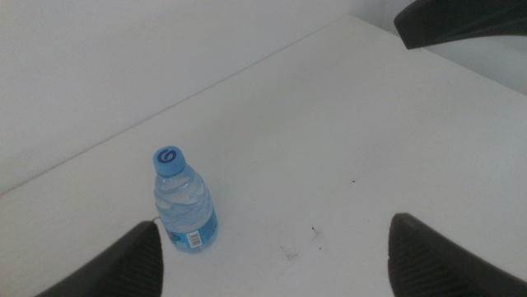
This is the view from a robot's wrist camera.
[request] Width across the bottle seen at (184, 202), please.
(A) 2.4 inches
(B) 3.9 inches
[reply] A
[request] What is the distance between the camera and the bottle seen at (184, 202)?
(A) 8.7 inches
(B) 16.1 inches
[reply] B
